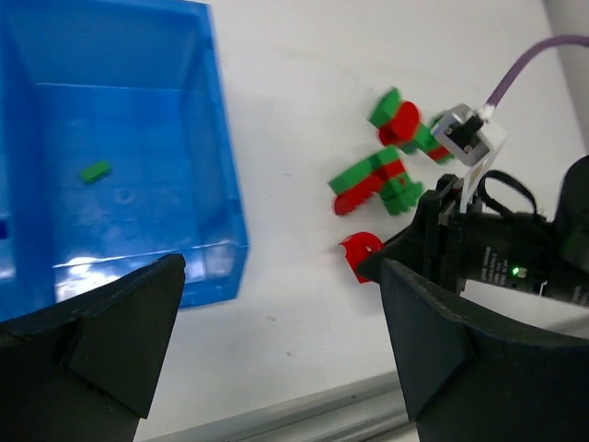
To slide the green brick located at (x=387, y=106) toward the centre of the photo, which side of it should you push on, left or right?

right

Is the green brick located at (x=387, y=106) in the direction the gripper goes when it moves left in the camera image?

no

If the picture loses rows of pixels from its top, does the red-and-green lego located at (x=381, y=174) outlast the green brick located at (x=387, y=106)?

yes

